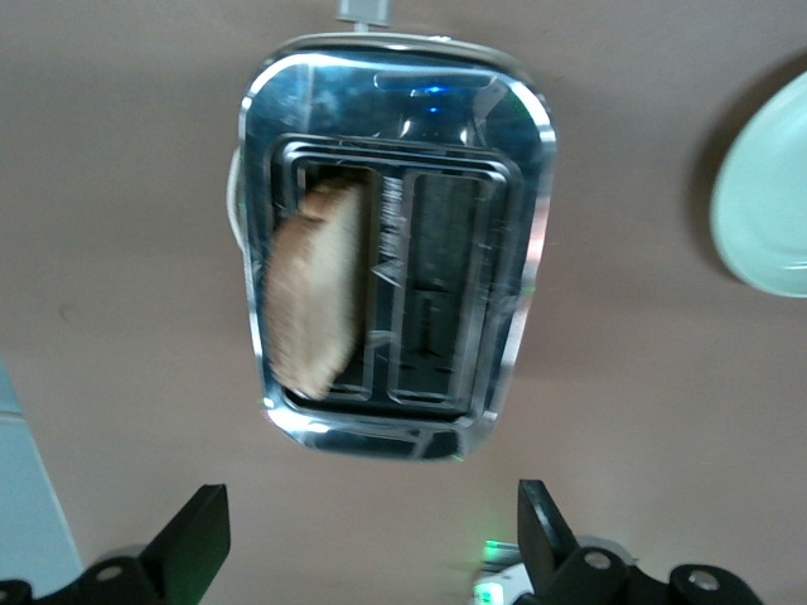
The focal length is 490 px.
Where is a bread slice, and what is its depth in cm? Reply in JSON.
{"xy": [318, 267], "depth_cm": 22.7}
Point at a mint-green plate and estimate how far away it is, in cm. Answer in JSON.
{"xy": [760, 188], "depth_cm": 39.0}
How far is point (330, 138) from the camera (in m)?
0.222
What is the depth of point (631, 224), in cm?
42.0
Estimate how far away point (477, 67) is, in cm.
20.7
